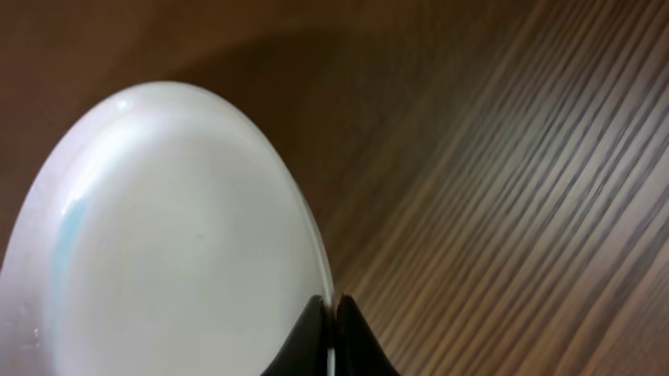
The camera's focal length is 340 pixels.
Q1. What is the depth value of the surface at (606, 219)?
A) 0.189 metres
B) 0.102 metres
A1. A) 0.189 metres

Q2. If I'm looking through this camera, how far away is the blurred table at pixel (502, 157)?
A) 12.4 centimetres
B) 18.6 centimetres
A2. B) 18.6 centimetres

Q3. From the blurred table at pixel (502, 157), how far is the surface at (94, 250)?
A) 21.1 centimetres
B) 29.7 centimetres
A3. A) 21.1 centimetres

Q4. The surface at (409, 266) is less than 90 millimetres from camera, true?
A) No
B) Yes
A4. A) No

